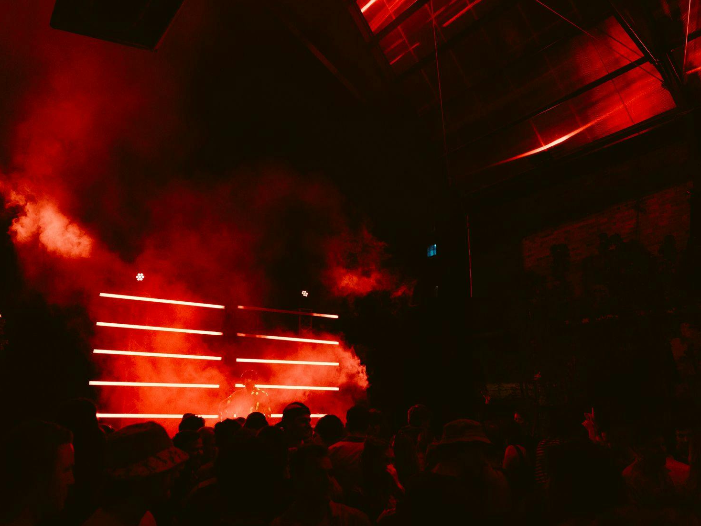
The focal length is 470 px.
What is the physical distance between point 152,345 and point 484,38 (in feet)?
34.5

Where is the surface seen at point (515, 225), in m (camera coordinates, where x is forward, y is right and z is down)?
(12.17, 4.31, -0.97)

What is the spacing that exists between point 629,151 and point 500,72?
3.39m

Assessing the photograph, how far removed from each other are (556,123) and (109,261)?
11163 mm

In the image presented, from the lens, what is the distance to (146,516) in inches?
88.0

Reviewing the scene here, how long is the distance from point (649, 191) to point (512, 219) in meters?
3.24

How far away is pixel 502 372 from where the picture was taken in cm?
1085

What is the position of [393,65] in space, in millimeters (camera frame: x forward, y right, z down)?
(12266, 1146, -5188)

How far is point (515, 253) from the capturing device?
12.0 m

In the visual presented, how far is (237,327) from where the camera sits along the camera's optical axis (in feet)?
38.5

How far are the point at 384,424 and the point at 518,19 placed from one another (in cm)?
916

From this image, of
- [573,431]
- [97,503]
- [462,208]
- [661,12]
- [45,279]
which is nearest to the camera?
[97,503]

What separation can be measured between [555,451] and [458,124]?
11.2m

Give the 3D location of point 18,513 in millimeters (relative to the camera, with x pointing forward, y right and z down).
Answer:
(1683, -1198, 906)

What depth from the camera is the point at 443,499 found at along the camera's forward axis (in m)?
1.85

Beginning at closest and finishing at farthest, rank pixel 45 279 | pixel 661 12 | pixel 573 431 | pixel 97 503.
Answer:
pixel 97 503
pixel 573 431
pixel 661 12
pixel 45 279

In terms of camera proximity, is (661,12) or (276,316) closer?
(661,12)

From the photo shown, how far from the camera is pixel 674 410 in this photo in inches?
252

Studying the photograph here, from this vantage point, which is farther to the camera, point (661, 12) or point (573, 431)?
point (661, 12)

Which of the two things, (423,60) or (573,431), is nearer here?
(573,431)

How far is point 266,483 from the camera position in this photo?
1736mm

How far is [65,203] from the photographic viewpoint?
1022 cm

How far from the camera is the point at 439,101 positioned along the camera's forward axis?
40.2ft
